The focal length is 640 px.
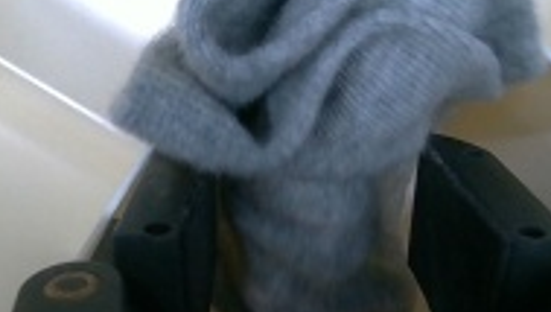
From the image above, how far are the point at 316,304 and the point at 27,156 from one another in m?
0.066

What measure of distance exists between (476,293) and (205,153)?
0.125ft

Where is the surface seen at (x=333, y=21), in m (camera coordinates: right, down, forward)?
(0.007, -0.016, 0.078)

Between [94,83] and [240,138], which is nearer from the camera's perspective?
[240,138]

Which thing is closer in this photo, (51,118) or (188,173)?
(188,173)

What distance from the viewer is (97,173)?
139 millimetres

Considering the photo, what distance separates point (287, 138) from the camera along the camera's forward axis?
0.268 ft

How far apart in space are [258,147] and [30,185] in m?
0.051

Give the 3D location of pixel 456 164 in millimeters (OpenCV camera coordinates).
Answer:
(25, 1, 87)

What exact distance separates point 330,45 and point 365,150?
0.046 feet

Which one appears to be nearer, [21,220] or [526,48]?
[526,48]

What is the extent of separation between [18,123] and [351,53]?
8.0 cm

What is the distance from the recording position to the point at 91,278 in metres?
0.069

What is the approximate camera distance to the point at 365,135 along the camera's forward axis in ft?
0.264

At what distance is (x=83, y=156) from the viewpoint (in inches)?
5.51

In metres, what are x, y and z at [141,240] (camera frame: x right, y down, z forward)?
(-0.015, 0.009, 0.070)

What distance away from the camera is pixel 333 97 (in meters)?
0.080

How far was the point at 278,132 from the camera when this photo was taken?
0.270ft

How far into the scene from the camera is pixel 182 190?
0.267 feet

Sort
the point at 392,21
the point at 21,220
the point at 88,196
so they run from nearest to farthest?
the point at 392,21
the point at 21,220
the point at 88,196

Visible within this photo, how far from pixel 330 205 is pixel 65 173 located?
0.065m

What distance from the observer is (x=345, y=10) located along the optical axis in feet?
0.256

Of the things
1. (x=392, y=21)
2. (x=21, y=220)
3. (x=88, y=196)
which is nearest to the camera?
(x=392, y=21)
